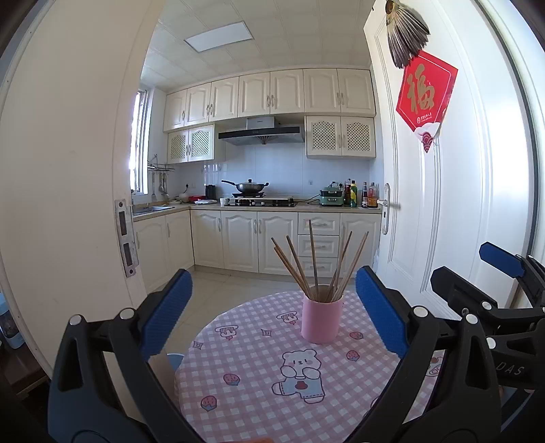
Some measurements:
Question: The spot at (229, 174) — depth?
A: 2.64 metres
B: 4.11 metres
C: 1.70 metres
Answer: A

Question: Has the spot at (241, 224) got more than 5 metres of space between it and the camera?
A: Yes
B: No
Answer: B

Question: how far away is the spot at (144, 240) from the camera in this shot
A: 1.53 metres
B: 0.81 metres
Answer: A

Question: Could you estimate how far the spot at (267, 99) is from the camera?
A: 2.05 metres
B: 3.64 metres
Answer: A

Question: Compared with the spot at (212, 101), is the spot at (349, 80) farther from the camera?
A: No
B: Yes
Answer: A

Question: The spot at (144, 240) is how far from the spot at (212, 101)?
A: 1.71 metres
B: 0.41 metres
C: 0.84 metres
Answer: A

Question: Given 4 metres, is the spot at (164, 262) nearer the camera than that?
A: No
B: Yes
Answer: B

